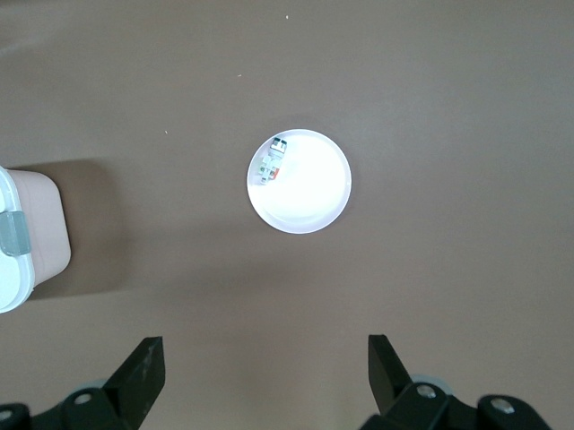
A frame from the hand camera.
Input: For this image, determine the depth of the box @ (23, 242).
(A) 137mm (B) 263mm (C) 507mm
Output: C
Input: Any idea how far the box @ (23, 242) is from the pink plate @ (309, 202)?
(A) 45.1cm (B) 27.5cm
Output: A
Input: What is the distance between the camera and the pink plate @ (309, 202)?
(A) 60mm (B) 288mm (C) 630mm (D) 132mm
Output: C
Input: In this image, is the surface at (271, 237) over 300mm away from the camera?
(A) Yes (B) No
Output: A
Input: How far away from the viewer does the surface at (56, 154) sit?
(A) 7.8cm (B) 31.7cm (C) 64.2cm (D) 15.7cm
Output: C
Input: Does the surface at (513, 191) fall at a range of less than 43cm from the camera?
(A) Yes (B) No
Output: B
